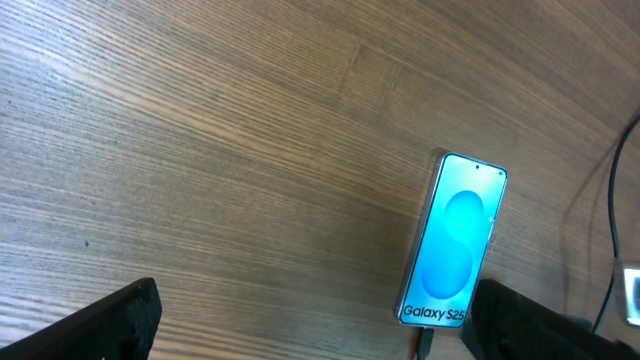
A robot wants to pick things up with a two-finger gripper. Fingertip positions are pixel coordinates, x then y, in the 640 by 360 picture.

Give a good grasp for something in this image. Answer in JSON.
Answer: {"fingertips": [[407, 235], [488, 249]]}

